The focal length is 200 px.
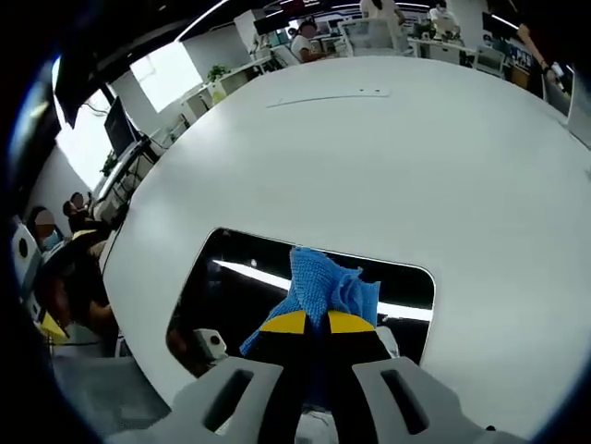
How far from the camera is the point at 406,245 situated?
14.0 cm

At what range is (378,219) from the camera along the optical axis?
16.2cm

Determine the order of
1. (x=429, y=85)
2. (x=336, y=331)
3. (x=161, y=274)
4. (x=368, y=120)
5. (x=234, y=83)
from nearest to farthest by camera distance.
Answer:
(x=336, y=331)
(x=161, y=274)
(x=368, y=120)
(x=429, y=85)
(x=234, y=83)

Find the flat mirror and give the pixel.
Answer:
(231, 277)

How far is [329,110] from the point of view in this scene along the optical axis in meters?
0.313

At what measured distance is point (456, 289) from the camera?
107mm

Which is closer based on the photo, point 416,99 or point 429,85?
point 416,99

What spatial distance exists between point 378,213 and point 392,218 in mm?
15

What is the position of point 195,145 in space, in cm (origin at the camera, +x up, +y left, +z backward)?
(21.9, 30.6, -44.6)

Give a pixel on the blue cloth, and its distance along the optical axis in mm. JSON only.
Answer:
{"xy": [325, 282], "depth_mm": 106}

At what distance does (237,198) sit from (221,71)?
463.5 centimetres

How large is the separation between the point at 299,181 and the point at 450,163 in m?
0.183

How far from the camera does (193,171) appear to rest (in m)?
0.339

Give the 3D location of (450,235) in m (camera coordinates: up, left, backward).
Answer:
(-0.009, -0.123, -0.131)

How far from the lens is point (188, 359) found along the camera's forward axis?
12.7cm

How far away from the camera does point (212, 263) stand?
0.603 feet

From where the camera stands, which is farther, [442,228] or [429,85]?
[429,85]

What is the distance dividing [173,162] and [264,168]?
1.297 feet

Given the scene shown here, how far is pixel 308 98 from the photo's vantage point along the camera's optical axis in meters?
0.381
